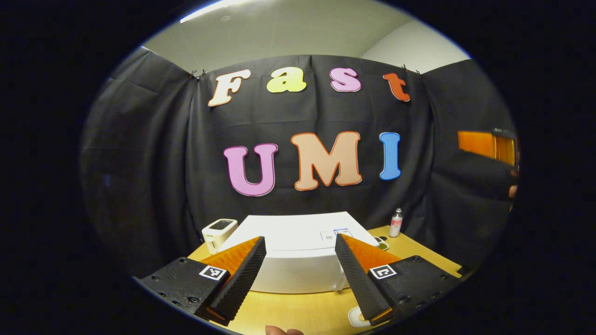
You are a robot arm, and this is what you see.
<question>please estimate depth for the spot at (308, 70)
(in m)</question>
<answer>~0.743 metres</answer>
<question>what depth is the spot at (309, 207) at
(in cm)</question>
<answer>~74.0 centimetres</answer>
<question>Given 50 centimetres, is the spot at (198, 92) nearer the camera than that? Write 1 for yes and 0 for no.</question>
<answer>0</answer>
